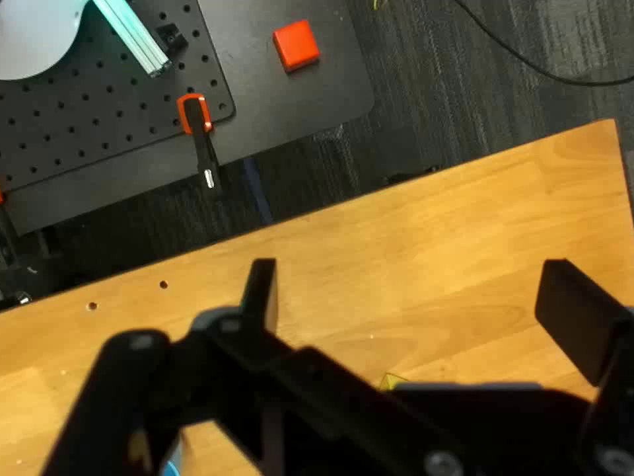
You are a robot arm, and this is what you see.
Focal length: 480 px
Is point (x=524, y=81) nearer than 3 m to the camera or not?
Yes.
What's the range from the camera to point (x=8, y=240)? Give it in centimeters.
52.0 cm.
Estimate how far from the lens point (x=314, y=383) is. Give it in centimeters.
8.8 cm.
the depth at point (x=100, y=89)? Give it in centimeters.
51.4 cm.
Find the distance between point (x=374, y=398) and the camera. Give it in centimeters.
8.4 cm.
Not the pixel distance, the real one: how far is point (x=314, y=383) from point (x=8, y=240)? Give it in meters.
0.543 m.
